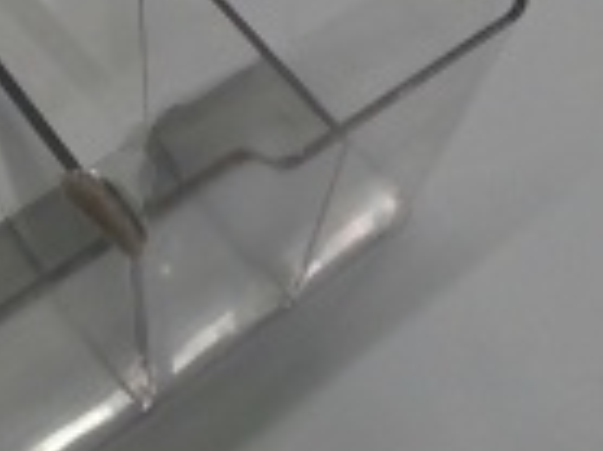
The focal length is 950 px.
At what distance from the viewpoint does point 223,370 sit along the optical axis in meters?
0.217

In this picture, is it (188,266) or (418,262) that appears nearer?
(188,266)

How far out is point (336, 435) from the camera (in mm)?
214

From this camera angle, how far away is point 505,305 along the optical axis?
9.13 inches

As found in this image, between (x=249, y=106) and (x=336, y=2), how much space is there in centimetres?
4.2

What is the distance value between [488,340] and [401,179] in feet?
0.165

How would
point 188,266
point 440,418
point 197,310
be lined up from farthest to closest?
point 440,418
point 197,310
point 188,266

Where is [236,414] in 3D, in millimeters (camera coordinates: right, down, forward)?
(-15, 42, 213)

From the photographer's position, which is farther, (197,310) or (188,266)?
(197,310)

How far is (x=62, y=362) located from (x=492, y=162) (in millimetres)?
141

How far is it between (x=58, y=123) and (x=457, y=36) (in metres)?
0.090

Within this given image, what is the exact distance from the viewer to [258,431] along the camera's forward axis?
0.696 feet

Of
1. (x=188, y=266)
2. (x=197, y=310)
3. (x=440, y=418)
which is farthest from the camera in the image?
(x=440, y=418)

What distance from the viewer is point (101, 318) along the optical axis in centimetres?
13.7

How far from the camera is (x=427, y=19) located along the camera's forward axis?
0.612ft

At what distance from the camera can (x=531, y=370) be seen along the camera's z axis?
226mm

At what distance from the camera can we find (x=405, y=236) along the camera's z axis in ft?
0.775

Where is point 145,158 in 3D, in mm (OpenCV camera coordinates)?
(-39, -17, 232)

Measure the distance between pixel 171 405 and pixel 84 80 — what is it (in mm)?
75

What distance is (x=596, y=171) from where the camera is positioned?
0.824ft

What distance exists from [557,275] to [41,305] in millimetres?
154

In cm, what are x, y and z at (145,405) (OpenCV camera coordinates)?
(-3.5, 3.9, 20.7)
